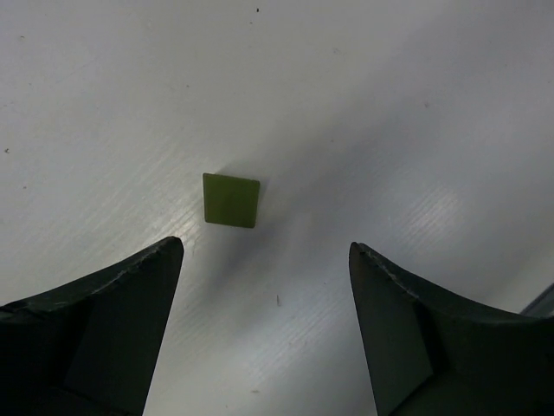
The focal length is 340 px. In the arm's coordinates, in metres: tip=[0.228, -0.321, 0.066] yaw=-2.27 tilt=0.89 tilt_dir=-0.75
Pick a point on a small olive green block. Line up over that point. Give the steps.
Small olive green block: at (231, 197)
Going straight down, the gripper lands at: (261, 239)
Gap right in the picture ≈ -0.016 m
Gap up in the picture ≈ 0.024 m
Picture right, in the arm's axes = (cos(yaw), sin(yaw)) = (cos(-2.27), sin(-2.27)) = (-0.644, -0.765)
Picture up, in the arm's axes = (-sin(yaw), cos(yaw)) = (0.765, -0.644)
Move = gap right × picture right + gap up × picture up = -0.016 × (-0.644, -0.765) + 0.024 × (0.765, -0.644) = (0.029, -0.003) m
Target = tip + move = (0.228, -0.321) + (0.029, -0.003) = (0.257, -0.324) m
Distance to move = √(0.029² + (-0.003)²) = 0.029 m
Lined up to begin with (within 0.02 m)? 0.029 ≥ 0.02, so no
